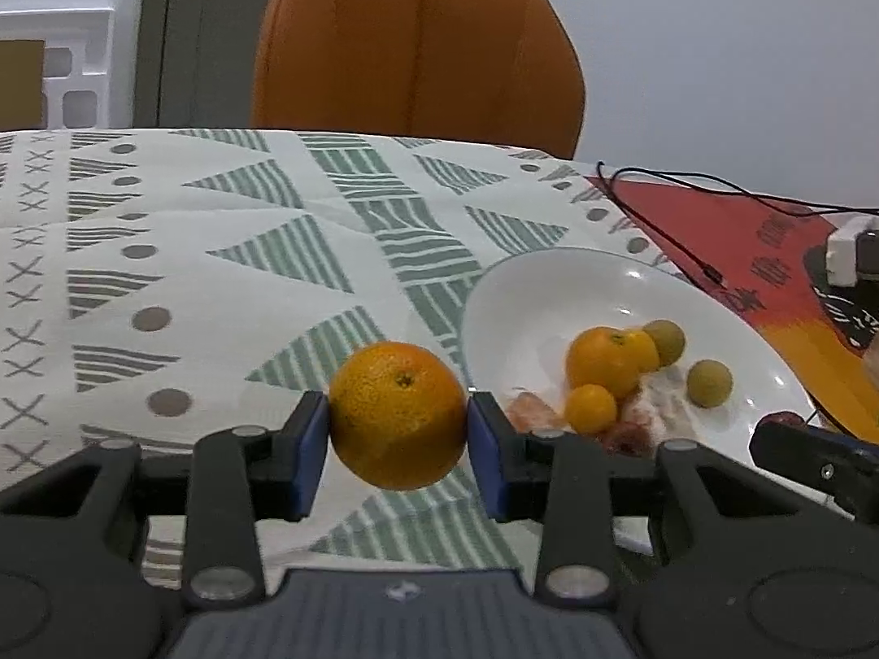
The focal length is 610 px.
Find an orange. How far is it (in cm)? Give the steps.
Position in the image: (396, 400)
Edges: (397, 342), (397, 489)
Size in the image = 489 - 342 = 147 px
Actual size ~ 3.5 cm
Depth = focal length * actual size / size in the image = 610 * 3.5 / 147 = 14.5 cm
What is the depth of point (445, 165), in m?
0.487
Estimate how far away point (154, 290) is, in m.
0.277
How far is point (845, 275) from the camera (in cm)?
50.0
